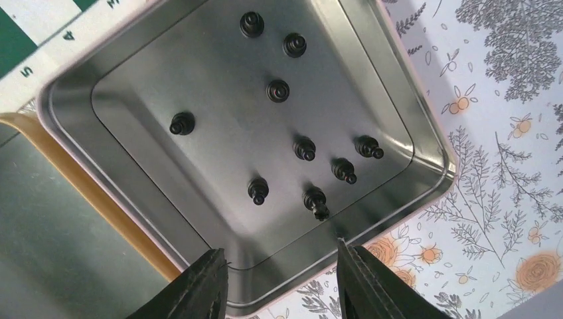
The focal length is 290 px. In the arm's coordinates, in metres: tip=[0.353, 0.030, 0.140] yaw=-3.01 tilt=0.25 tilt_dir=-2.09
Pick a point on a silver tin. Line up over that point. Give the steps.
Silver tin: pixel (73, 100)
Going straight down, the gripper lands at: (264, 167)
Offset right in the image ≈ -0.121 m
Offset up in the image ≈ 0.053 m
Image right, in the arm's axes = (cos(yaw), sin(yaw)) = (cos(-3.01), sin(-3.01)) = (-0.991, -0.131)
Image up, in the arm's axes = (-sin(yaw), cos(yaw)) = (0.131, -0.991)
Move = offset right · image right + offset up · image up = -0.121 · (-0.991, -0.131) + 0.053 · (0.131, -0.991) = (0.127, -0.037) m
New position = tip + move = (0.353, 0.030) + (0.127, -0.037) = (0.480, -0.007) m
Length of the move = √(0.127² + (-0.037)²) = 0.132 m
Already lined up (within 0.02 m)? 0.132 ≥ 0.02, so no
